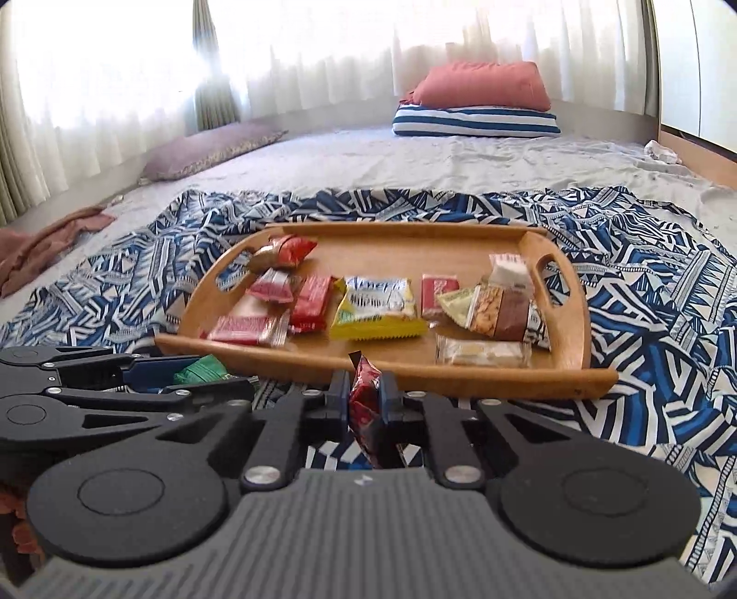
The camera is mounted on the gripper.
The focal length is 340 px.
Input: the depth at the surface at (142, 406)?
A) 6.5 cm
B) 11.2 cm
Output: B
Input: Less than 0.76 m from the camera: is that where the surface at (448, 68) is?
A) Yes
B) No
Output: B
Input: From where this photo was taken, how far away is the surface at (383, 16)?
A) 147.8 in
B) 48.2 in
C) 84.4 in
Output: B
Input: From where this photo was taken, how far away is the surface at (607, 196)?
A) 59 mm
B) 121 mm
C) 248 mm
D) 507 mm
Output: D
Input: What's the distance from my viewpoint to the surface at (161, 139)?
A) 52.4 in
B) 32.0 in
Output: A
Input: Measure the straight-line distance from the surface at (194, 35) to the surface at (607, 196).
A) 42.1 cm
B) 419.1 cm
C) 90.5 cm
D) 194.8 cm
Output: D
